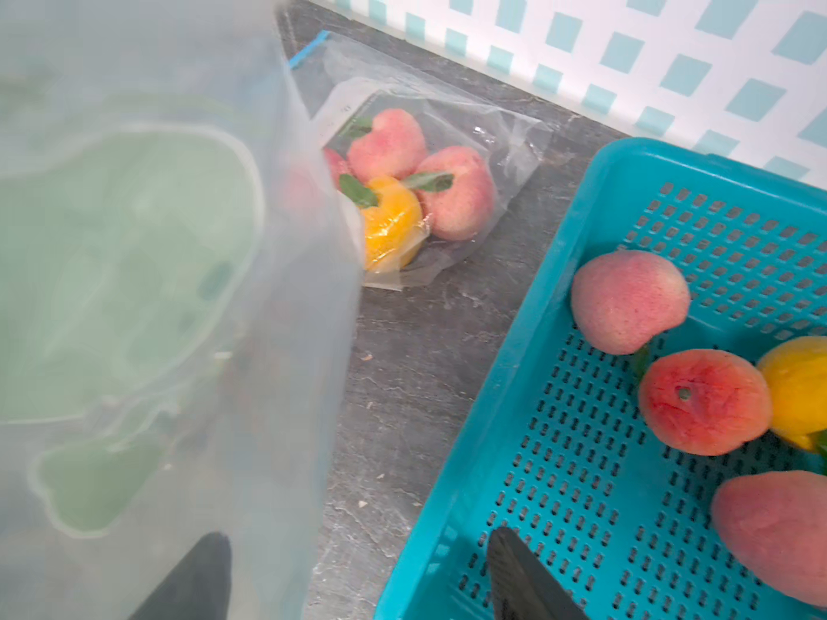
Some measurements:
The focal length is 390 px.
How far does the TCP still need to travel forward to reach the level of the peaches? 148 mm
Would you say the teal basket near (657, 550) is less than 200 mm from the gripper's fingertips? Nope
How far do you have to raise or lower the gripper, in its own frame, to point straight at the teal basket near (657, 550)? 158 mm down
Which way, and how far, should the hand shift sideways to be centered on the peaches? 220 mm right
